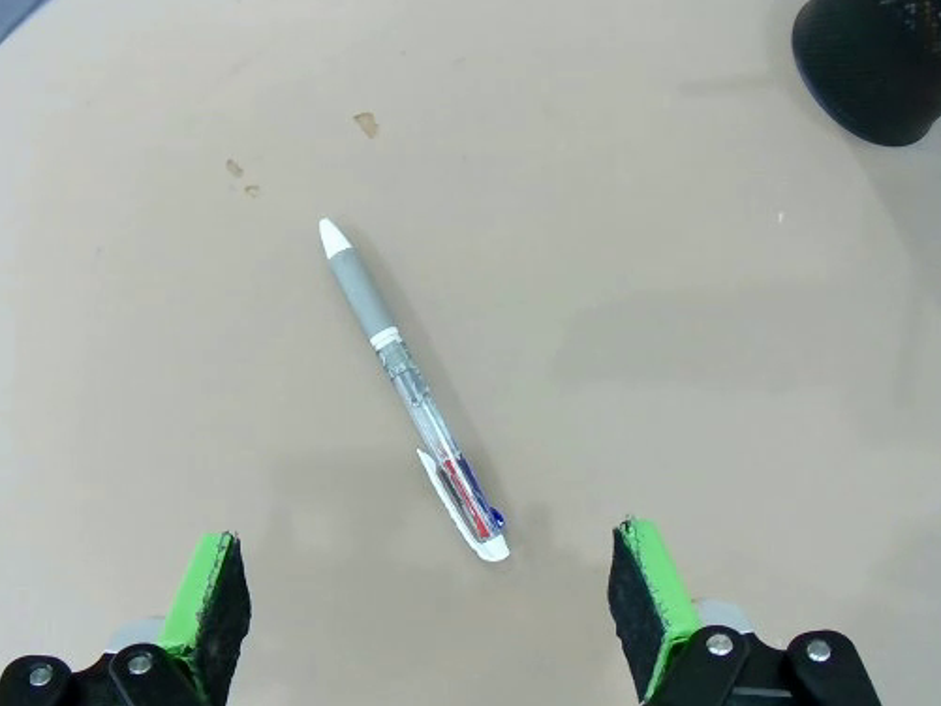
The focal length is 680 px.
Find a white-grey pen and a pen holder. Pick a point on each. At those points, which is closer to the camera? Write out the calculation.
White-grey pen: pixel (408, 385), depth: about 24.2 cm
Pen holder: pixel (904, 30), depth: about 16.7 cm
Comparison: 16.7 < 24.2
Answer: pen holder
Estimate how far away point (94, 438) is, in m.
0.266
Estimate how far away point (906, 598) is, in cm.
21.1
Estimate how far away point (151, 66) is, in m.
0.283
